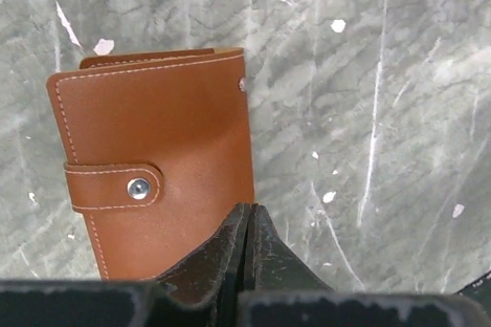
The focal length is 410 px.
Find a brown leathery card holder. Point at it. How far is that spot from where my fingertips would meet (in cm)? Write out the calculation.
Where the fingertips would meet: pixel (271, 215), depth ≈ 14.9 cm
Brown leathery card holder: pixel (154, 126), depth ≈ 17.5 cm
Forward = object depth − fingertip depth = 17.5 − 14.9 = 2.6 cm
Right of the fingertips ≈ -5.0 cm
Down from the fingertips ≈ -3.4 cm
Total distance = √(forward² + right² + down²) = √(2.6² + (-5.0)² + (-3.4)²) = 6.6 cm
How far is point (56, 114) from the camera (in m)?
0.162
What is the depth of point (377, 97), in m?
0.230
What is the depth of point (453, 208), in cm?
28.2
